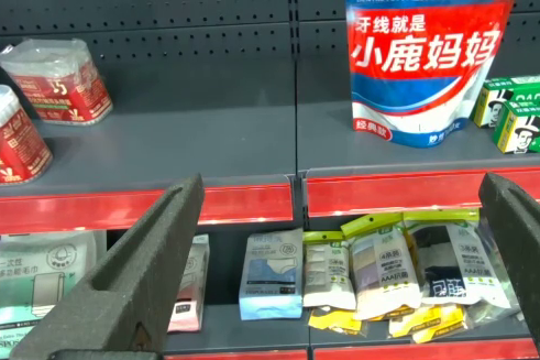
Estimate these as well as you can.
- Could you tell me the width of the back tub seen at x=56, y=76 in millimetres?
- I'd put it at 91 mm.
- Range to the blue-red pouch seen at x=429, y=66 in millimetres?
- The camera is 340 mm from the blue-red pouch seen at x=429, y=66.
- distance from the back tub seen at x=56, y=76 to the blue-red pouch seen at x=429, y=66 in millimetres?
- Close to 397 mm.
